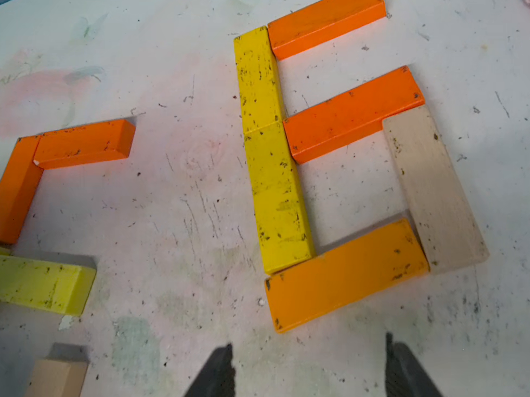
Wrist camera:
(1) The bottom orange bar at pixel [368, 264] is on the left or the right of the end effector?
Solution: Right
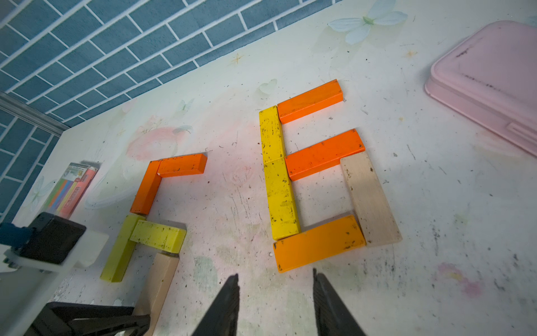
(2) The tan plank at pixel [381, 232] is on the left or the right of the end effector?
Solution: Right
